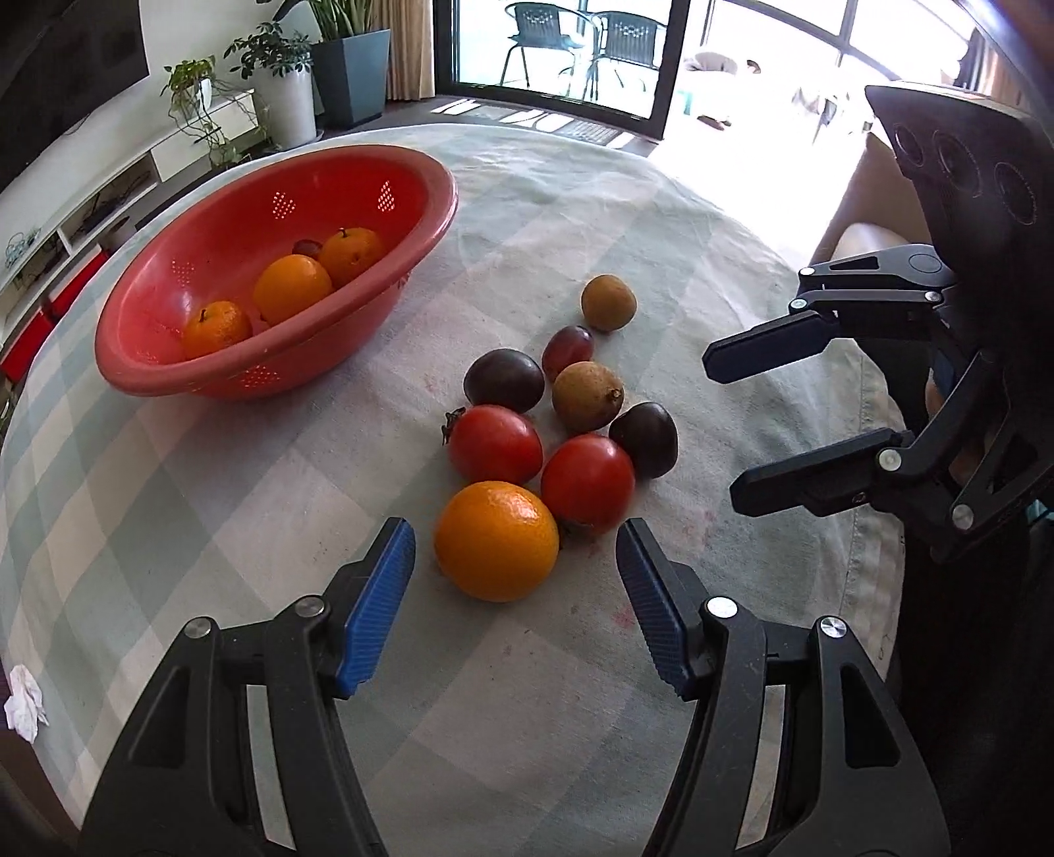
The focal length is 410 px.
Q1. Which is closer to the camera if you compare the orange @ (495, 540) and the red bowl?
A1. the orange

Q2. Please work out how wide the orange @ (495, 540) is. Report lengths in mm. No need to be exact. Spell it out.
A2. thirty-five millimetres

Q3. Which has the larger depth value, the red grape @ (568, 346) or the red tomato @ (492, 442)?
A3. the red grape

